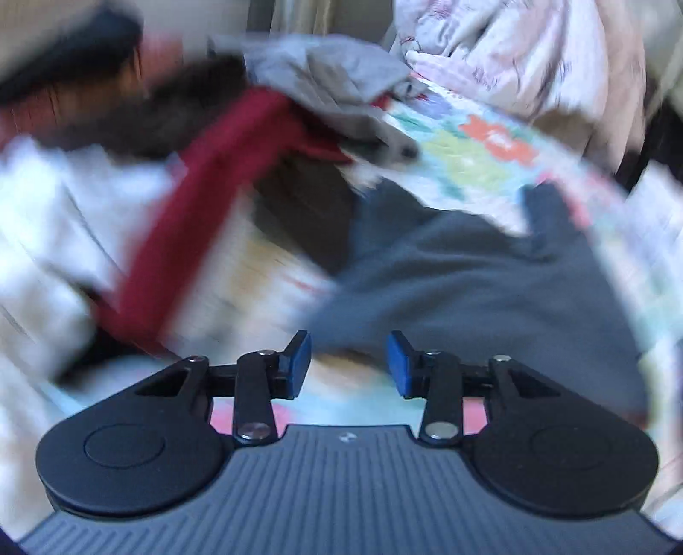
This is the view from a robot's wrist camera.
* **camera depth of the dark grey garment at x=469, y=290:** 27.6 cm
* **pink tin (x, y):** not in view
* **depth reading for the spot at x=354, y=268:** 26.1 cm
